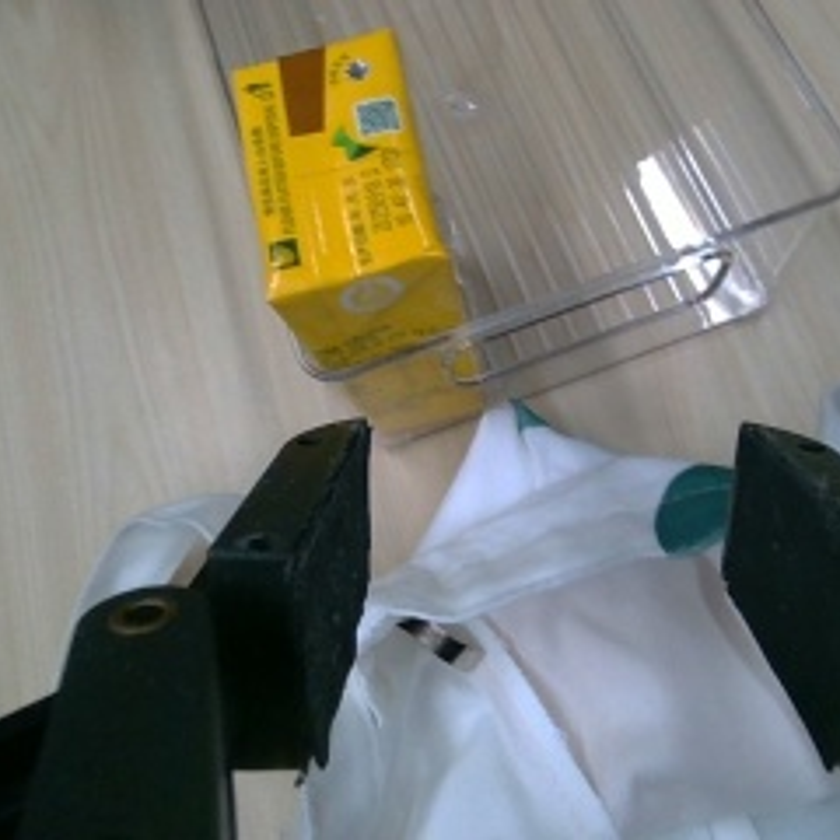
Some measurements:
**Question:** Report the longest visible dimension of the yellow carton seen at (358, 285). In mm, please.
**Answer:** 75mm

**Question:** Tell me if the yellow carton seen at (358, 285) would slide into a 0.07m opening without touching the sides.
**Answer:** yes

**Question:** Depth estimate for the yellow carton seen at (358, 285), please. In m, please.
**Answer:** 0.166m

